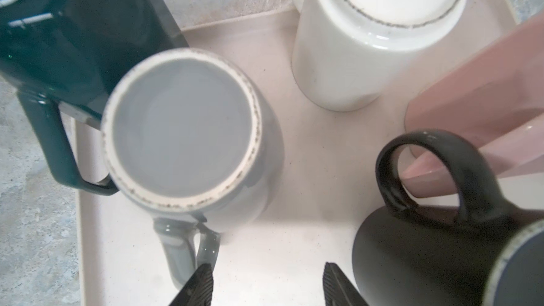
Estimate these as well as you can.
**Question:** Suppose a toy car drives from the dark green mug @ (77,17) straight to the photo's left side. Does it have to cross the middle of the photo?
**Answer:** no

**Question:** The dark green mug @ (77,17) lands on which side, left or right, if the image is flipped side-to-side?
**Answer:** right

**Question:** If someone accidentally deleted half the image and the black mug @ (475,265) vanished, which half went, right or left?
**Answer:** right

